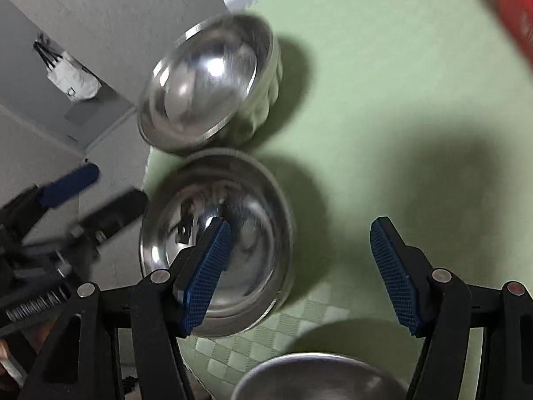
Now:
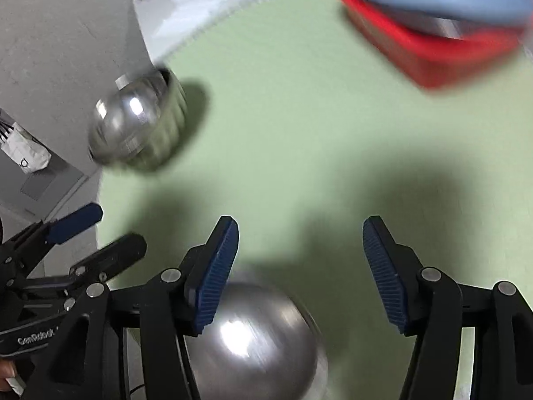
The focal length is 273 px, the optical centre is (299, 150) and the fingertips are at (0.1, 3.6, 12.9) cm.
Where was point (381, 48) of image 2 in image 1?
[532, 58]
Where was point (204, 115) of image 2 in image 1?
[302, 85]
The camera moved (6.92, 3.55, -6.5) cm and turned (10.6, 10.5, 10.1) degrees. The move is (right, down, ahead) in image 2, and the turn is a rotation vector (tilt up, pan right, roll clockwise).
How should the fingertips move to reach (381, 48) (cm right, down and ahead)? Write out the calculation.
Same point in image 1: (532, 58)
Lens distortion: too large to triangulate
Depth ~ 27.9 cm
Right of the camera ~ 9.1 cm
Down from the camera ~ -11.3 cm
Offset = (right, down, depth) - fingertips = (9.1, -11.3, 27.9) - (0.1, 3.6, 12.9) = (9.0, -14.9, 15.0) cm
Would closing now pinch that exact spot? no
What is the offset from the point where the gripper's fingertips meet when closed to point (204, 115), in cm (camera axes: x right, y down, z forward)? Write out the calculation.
Same point in image 1: (302, 85)
Lens distortion: too large to triangulate
Depth ~ 31.3 cm
Right of the camera ~ -11.5 cm
Down from the camera ~ -4.2 cm
Offset = (right, down, depth) - fingertips = (-11.5, -4.2, 31.3) - (0.1, 3.6, 12.9) = (-11.6, -7.8, 18.4) cm
Would closing now pinch that exact spot? no
